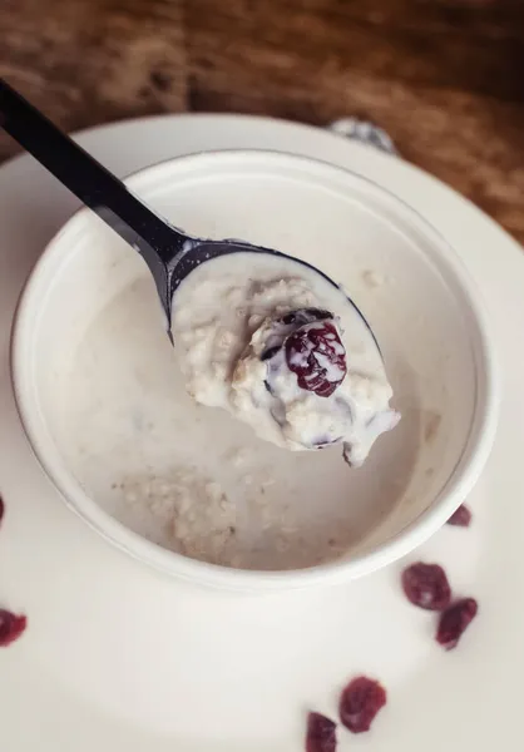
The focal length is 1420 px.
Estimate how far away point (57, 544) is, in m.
0.326
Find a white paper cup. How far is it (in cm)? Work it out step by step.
Location: (351, 257)
Edge pixels: (39, 261), (494, 411)
Span in pixels = √((494 - 39)² + (411 - 261)²) = 479 px
Physical span ≈ 11.7 cm
Depth = focal length × physical span / span in pixels = 1420 × 11.7 / 479 = 34.7 cm
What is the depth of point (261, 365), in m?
0.305
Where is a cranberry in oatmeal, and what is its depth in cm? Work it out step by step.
Location: (317, 357)
Edge pixels: (309, 323), (326, 396)
Span in pixels = √((326 - 309)² + (396 - 323)²) = 75 px
Physical span ≈ 1.6 cm
Depth = focal length × physical span / span in pixels = 1420 × 1.6 / 75 = 30.3 cm
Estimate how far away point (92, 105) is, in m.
0.415
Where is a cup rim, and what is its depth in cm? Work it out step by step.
Location: (228, 574)
Edge pixels: (14, 386), (492, 435)
Span in pixels = √((492 - 14)² + (435 - 386)²) = 481 px
Physical span ≈ 10.3 cm
Depth = focal length × physical span / span in pixels = 1420 × 10.3 / 481 = 30.4 cm
